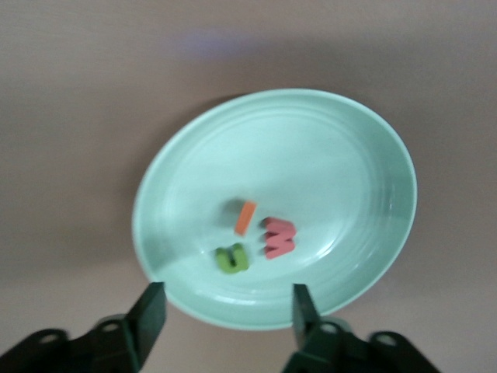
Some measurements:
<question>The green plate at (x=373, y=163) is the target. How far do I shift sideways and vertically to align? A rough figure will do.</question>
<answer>The in-plane displacement between the gripper axis and the green plate at (x=373, y=163) amounts to 10cm right and 7cm up.</answer>
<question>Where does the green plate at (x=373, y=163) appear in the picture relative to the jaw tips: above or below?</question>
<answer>The green plate at (x=373, y=163) appears above the jaw tips in the picture.</answer>
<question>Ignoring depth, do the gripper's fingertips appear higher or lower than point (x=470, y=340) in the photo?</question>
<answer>In the photo, the gripper's fingertips appear higher than point (x=470, y=340).</answer>
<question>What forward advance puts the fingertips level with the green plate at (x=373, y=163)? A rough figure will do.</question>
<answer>The green plate at (x=373, y=163) lies ahead of the gripper tips, along the gripper axis, by 6cm.</answer>
